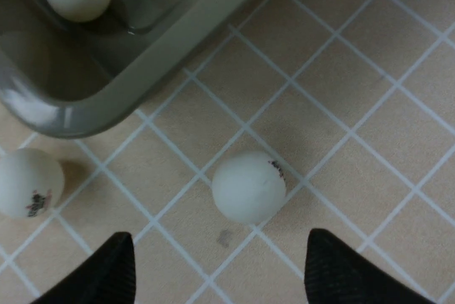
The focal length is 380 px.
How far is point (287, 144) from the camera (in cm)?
22.3
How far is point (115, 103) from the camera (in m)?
0.145
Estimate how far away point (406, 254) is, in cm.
20.8
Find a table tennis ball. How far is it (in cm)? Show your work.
Position in the image: (24, 183)
Edge pixels: (10, 153), (40, 213)
Size in the image = √((40 - 10)² + (213 - 153)²) = 67 px
Real size ≈ 3.6 cm
Distance = focal length · real size / size in the image = 380 · 3.6 / 67 = 20.4 cm
